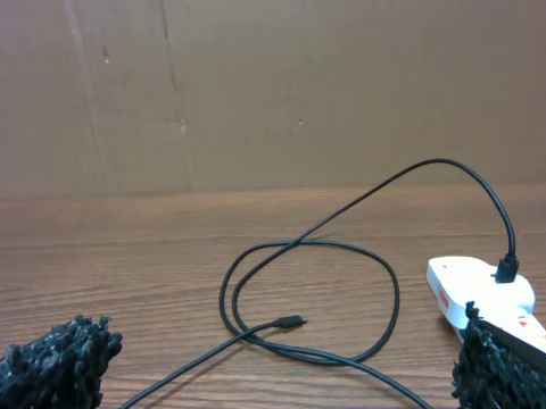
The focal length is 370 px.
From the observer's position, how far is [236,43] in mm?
546

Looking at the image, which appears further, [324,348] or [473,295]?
[324,348]

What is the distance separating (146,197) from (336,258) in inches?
14.36

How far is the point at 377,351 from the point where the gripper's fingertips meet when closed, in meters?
0.251

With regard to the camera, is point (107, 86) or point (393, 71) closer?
point (393, 71)

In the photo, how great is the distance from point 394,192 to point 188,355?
1.334 ft

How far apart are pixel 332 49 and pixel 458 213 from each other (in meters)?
0.301

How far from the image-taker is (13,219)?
59.9 cm

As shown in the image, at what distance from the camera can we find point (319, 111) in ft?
1.900

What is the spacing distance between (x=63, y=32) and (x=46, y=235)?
302 mm

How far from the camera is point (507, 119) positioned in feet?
1.845

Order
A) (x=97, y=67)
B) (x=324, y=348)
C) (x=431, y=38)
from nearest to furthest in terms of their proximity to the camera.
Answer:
(x=324, y=348) → (x=431, y=38) → (x=97, y=67)

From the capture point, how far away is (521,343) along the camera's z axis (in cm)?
7.5

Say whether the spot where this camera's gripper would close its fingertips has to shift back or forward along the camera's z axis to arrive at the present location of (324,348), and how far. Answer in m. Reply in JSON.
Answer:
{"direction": "forward", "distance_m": 0.225}

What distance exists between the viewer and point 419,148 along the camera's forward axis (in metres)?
0.591

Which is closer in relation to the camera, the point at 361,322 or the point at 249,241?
the point at 361,322

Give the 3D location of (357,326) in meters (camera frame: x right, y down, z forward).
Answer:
(0.079, 0.114, 0.340)

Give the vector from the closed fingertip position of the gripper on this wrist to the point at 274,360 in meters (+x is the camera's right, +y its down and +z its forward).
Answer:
(-0.002, 0.098, 0.219)

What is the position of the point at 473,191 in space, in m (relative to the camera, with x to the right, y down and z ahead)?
(0.320, -0.021, 0.574)

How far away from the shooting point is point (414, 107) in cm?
56.5

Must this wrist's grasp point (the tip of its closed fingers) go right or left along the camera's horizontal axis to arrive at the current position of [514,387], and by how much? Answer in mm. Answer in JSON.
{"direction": "right", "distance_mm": 46}

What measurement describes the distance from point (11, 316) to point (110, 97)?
0.351 meters

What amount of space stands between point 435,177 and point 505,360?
0.584 m

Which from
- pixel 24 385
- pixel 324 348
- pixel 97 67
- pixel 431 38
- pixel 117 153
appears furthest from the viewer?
pixel 117 153

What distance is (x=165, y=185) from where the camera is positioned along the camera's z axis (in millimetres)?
649

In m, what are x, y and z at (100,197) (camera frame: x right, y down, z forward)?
(-0.301, -0.013, 0.657)

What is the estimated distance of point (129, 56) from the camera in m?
0.564
